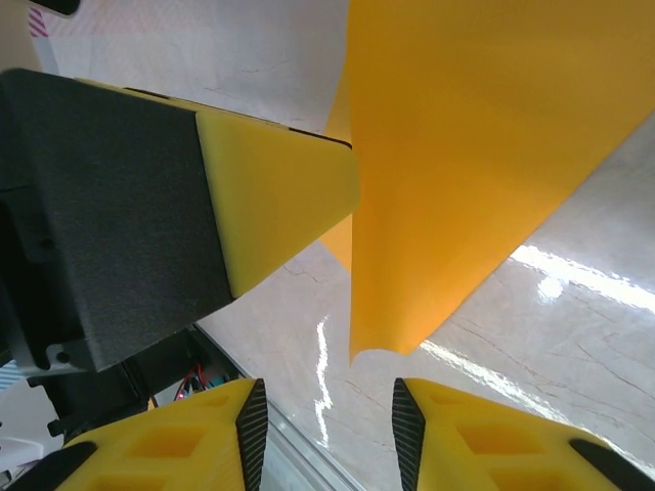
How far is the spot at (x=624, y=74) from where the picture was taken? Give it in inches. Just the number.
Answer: 3.8
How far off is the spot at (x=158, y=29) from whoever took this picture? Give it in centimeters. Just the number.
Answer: 26.6
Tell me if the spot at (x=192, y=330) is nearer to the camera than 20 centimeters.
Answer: No.
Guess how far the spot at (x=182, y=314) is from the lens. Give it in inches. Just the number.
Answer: 3.2
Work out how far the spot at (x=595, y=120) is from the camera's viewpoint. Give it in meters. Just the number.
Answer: 0.104
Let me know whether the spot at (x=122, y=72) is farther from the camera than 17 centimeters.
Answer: Yes.
